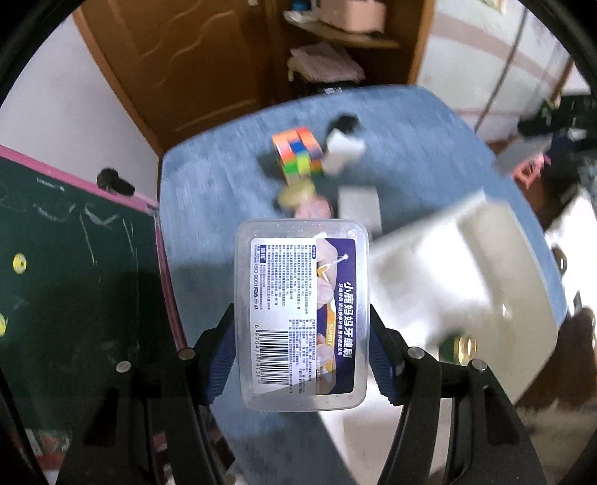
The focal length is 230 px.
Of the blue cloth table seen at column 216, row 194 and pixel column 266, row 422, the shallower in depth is pixel column 266, row 422.
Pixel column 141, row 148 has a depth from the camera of 98.0 cm.
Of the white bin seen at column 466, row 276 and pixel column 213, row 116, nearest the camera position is the white bin seen at column 466, row 276.
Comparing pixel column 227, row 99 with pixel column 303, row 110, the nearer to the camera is pixel column 303, row 110.
